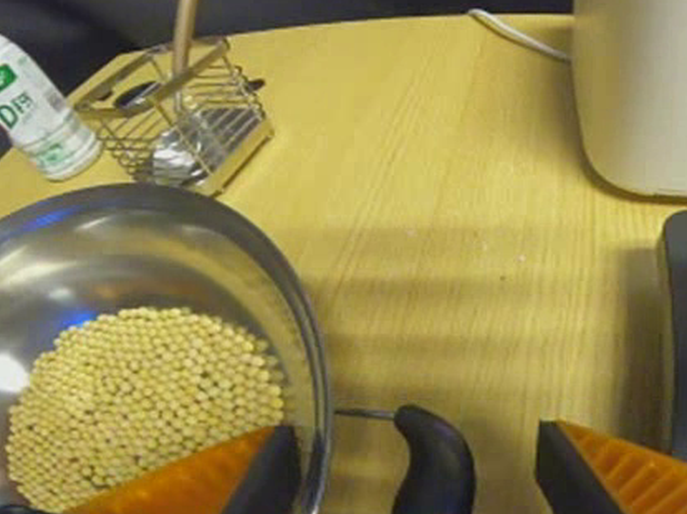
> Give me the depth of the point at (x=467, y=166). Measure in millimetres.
~295 mm.
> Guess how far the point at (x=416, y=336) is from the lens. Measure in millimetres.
~229 mm.
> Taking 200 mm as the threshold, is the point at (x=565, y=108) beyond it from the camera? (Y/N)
Y.
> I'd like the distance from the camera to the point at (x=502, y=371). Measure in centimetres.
~20.4 cm.
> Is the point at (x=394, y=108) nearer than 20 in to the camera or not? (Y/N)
Y.
